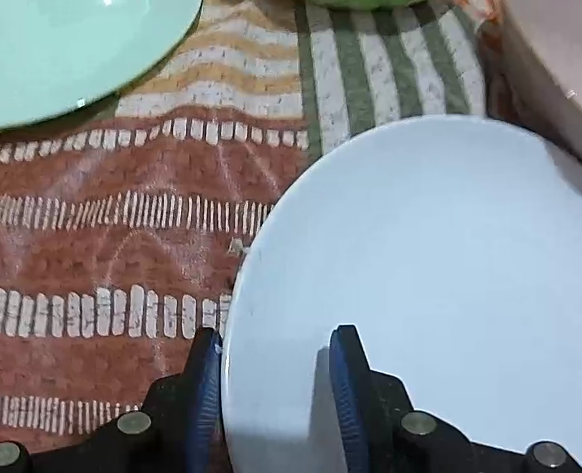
From the viewpoint of this shot, is the mint green plate located at x=49, y=23 under 400 millimetres away? True or false? true
From the viewpoint of this shot, is pixel x=272, y=168 under 300 millimetres away? True or false? true
From the viewpoint of this shot, is the large pale blue plate located at x=480, y=253 under 200 millimetres away? True or false? true
From the viewpoint of this shot, is pixel x=296, y=155 under 300 millimetres away? True or false? true
From the viewpoint of this shot, is pixel x=258, y=366 under 60 millimetres away? True or false? false
